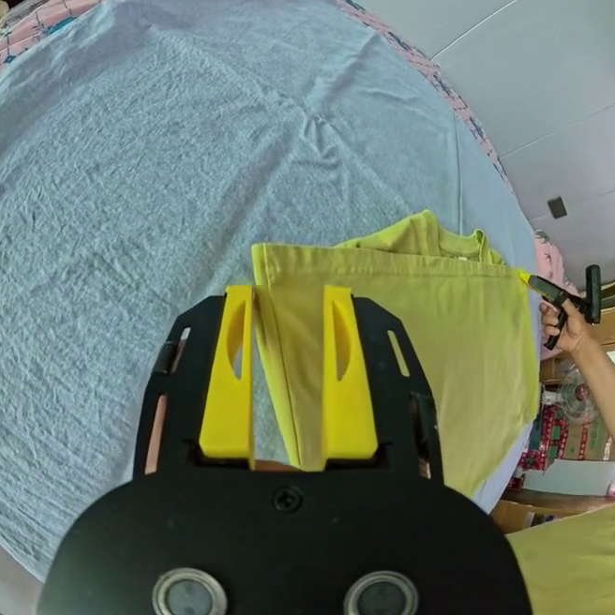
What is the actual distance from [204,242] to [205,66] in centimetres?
21.7

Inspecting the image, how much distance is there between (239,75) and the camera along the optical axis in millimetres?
225

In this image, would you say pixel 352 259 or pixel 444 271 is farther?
pixel 444 271

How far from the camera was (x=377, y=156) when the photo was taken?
0.329 meters

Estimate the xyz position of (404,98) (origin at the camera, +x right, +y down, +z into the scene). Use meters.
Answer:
(0.213, -0.430, 0.432)

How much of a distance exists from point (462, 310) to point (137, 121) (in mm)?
454

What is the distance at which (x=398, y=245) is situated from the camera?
0.291 meters

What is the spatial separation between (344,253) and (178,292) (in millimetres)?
149

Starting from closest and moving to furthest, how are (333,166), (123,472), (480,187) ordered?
(123,472), (333,166), (480,187)

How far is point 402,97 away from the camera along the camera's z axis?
42.8 centimetres

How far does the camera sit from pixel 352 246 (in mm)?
254

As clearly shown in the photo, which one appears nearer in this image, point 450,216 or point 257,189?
point 257,189

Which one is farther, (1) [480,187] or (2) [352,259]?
(1) [480,187]

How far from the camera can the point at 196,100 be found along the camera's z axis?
0.643ft

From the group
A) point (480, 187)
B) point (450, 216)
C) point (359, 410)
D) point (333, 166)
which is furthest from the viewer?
point (480, 187)

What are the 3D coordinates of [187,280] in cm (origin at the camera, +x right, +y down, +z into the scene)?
(-8.7, -1.9, 18.1)

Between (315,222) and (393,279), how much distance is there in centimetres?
10.4

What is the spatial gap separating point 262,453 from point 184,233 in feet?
0.602

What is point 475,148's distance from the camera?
632 mm

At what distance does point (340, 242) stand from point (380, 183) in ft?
0.409

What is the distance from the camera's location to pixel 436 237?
33.9 centimetres

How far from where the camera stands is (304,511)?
0.152 ft

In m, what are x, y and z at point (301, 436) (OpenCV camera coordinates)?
(-0.004, 0.102, 0.197)
